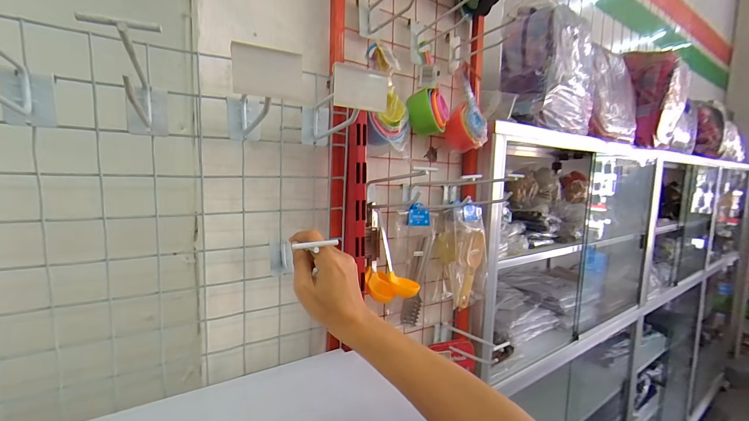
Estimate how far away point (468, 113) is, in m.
0.606
